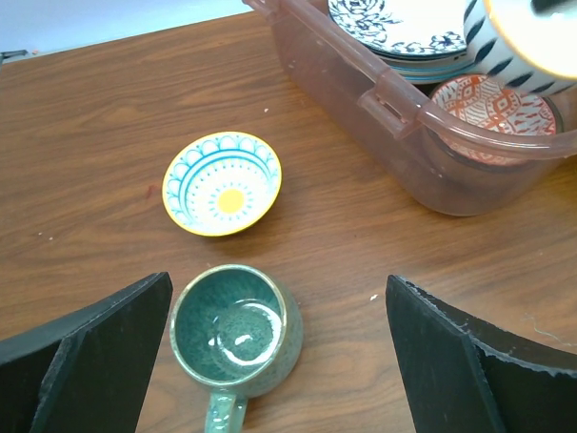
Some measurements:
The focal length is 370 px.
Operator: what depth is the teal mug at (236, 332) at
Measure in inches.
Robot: 14in
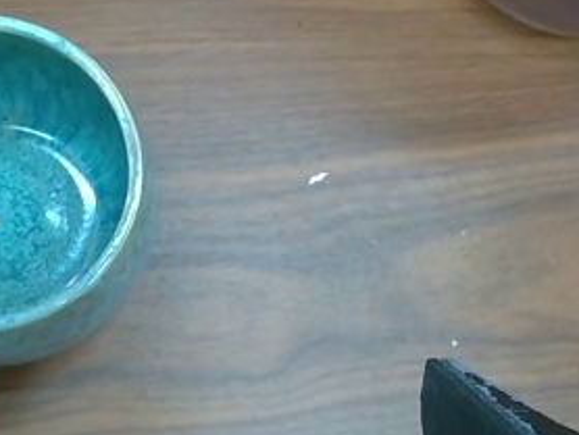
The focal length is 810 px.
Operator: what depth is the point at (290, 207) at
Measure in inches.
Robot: 13in
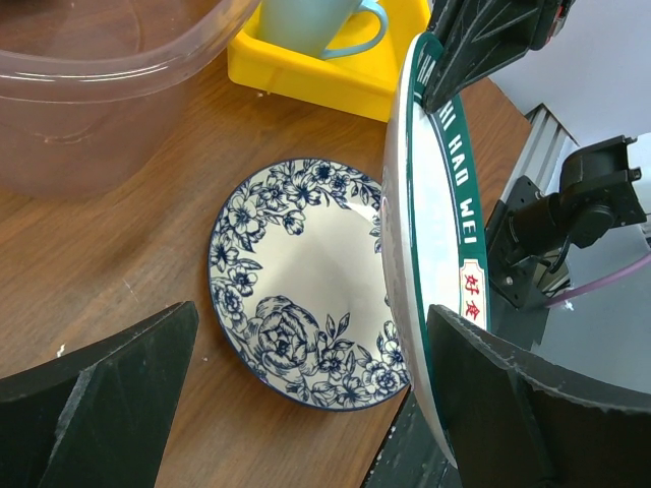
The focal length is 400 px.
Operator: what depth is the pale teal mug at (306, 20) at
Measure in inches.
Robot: 14in
